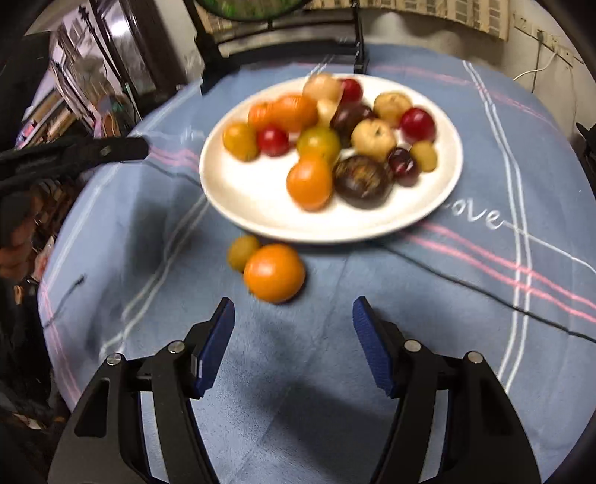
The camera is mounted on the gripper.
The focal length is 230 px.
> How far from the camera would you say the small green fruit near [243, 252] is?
Around 160 mm.
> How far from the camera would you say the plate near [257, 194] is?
Around 202 mm.
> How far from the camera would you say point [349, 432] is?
Around 103 mm.
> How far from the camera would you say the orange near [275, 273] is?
Around 137 mm.
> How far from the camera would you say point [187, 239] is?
Around 204 mm.
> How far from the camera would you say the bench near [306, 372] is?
Around 129 mm.
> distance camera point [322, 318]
Around 144 mm.
